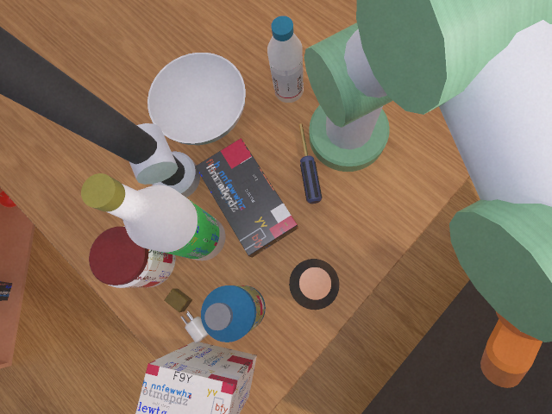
| depth at the block at <178, 300> | 54.4 centimeters |
| closest between the bowl at <197, 98> and the bottle at <232, 312> | the bottle |
| pixel <317, 86> camera range | 43.1 centimeters |
| the jar at <128, 261>-pixel <547, 351> closer to camera | the jar at <128, 261> |
| Euclidean distance the block at <178, 300> to the jar at <128, 261> | 10.9 centimeters |
| range to pixel <219, 354> | 50.0 centimeters |
